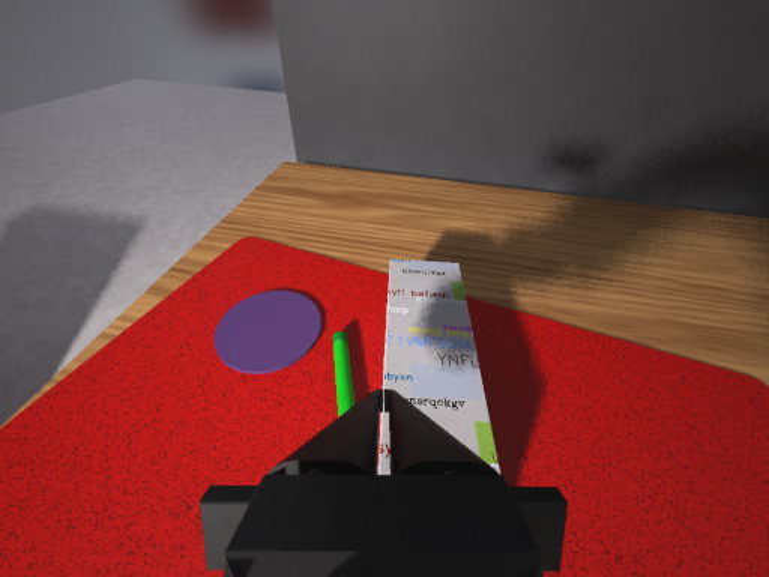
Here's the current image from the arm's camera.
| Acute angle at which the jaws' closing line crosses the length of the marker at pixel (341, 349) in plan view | 80° |
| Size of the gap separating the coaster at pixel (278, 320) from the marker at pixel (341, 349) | 0.6 in |
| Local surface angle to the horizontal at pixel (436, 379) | 0° |
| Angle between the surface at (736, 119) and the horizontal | 90° |
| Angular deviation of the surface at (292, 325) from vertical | 90° |
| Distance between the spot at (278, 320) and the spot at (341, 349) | 3.0 in |
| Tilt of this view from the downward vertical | 46° |
